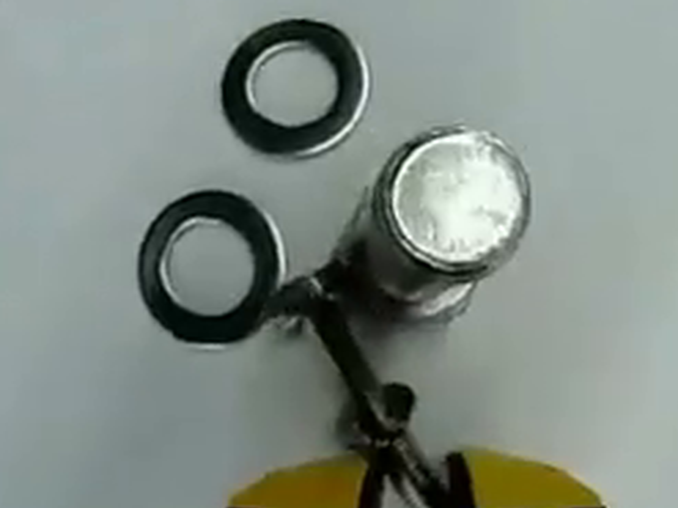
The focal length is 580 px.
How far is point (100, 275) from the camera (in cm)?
13.2
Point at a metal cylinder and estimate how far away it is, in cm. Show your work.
Position in the image: (443, 212)
Opposite edges: (381, 171), (489, 273)
Apparent span = sqrt((489 - 381)^2 + (273 - 171)^2) = 149 px
True span ≈ 1.7 cm
Depth = focal length * true span / apparent span = 580 * 1.7 / 149 = 6.6 cm
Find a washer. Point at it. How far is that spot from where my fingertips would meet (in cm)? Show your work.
Where the fingertips would meet: at (430, 439), depth ≈ 12.8 cm
Washer: at (284, 141), depth ≈ 13.8 cm
Ahead = object depth - fingertip depth = 13.8 - 12.8 = 1.0 cm
Right of the fingertips ≈ -3.5 cm
Down from the fingertips ≈ -7.0 cm
Straight-line distance = sqrt(ahead^2 + right^2 + down^2) = sqrt(1.0^2 + (-3.5)^2 + (-7.0)^2) = 7.9 cm
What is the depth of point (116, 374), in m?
0.127
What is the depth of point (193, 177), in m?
0.137
